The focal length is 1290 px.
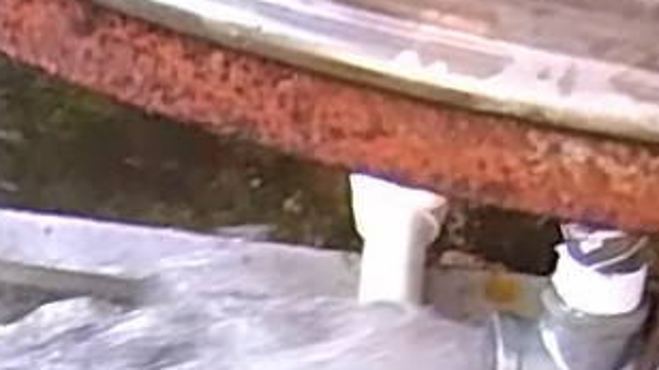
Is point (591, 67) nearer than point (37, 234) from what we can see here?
Yes

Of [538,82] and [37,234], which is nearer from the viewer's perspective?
[538,82]

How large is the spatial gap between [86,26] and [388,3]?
64mm

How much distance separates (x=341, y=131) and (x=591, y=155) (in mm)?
52

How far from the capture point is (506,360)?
441 millimetres

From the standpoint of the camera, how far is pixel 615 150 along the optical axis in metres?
0.272

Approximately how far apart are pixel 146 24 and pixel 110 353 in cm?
26.0

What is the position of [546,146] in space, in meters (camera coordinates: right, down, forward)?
(0.045, -0.008, 0.270)

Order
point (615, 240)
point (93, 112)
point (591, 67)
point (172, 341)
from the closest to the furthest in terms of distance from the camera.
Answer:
point (591, 67)
point (615, 240)
point (172, 341)
point (93, 112)

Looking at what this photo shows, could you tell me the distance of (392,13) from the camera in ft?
0.869

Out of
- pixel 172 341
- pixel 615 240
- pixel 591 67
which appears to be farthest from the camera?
pixel 172 341

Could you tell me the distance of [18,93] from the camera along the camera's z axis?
772mm

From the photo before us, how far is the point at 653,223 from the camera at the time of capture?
0.263 meters

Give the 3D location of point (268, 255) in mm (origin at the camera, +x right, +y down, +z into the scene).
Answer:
(-25, 29, 535)

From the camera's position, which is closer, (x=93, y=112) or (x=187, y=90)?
(x=187, y=90)

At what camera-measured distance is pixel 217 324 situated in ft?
1.571

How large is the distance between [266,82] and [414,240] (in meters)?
0.270

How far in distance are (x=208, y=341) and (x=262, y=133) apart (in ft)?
0.751

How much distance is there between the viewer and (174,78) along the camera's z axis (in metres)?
0.268

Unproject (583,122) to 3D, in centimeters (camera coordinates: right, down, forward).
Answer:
(5.2, -1.3, 26.9)

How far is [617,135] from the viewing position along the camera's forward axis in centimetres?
27.0

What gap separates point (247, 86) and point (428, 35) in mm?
39

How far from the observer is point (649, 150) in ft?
0.894
